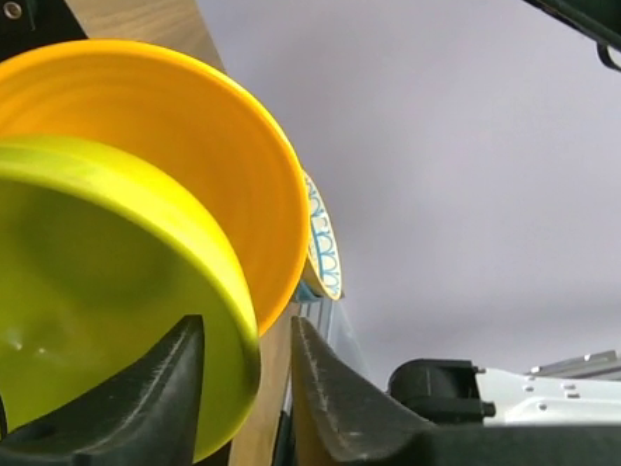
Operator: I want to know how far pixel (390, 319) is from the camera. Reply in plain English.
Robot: Depth: 752mm.
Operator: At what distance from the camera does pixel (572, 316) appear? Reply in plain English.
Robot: The depth is 725mm.
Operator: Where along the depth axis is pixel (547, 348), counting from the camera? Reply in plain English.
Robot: The camera is 752mm from pixel (547, 348).
